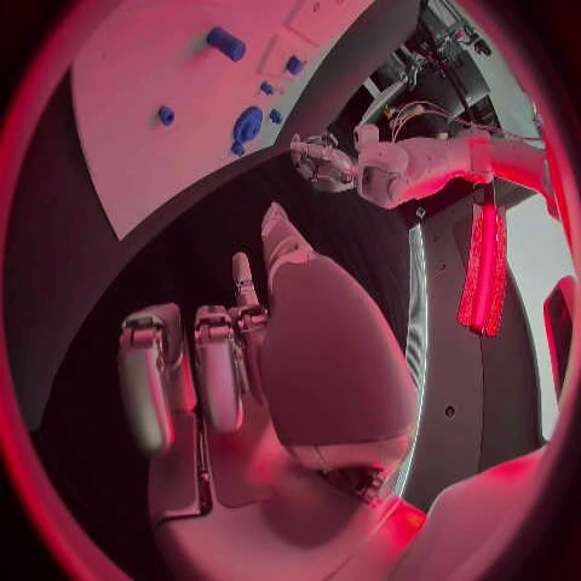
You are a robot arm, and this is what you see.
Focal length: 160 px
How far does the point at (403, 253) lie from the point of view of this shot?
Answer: It's about 170.3 cm away.
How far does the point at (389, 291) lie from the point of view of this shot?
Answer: It's about 129.7 cm away.
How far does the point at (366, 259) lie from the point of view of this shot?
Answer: It's about 120.3 cm away.
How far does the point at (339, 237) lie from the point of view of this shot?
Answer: It's about 108.5 cm away.
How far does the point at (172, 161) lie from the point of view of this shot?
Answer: It's about 15.6 cm away.
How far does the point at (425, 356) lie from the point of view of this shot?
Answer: It's about 107.5 cm away.
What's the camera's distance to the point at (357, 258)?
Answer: It's about 114.1 cm away.
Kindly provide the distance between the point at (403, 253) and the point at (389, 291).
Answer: My estimate is 76.8 cm.
